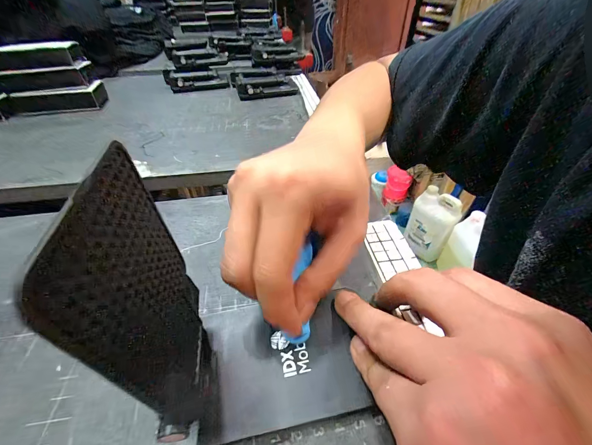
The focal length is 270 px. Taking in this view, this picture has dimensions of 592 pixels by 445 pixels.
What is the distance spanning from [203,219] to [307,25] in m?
2.300

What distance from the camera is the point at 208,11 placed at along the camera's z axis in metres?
1.107

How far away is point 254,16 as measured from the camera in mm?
1151

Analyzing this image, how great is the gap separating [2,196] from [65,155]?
0.258 ft

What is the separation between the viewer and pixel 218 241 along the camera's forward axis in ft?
0.725

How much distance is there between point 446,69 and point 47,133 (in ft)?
1.735

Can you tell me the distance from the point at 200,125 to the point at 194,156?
9.4 centimetres

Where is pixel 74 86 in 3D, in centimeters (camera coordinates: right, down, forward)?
(-36.5, -22.3, 44.0)

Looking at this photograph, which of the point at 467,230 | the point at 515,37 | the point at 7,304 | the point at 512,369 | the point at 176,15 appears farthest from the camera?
the point at 176,15

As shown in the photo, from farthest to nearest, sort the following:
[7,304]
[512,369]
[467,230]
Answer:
1. [467,230]
2. [7,304]
3. [512,369]

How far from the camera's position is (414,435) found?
7.8 cm

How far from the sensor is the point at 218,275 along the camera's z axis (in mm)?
196

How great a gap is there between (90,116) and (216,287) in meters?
0.431

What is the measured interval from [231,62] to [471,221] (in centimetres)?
98.8

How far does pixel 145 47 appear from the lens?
2.516ft

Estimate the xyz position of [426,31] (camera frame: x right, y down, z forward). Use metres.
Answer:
(0.968, -1.417, 2.014)

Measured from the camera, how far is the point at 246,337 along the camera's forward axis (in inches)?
6.02

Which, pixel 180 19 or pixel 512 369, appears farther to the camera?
pixel 180 19

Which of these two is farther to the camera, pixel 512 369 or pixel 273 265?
pixel 273 265

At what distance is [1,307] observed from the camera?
0.178 meters

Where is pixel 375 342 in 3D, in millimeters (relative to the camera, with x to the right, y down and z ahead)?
(35, 53, 118)

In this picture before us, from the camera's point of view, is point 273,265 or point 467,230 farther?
point 467,230

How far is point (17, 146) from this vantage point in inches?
13.96
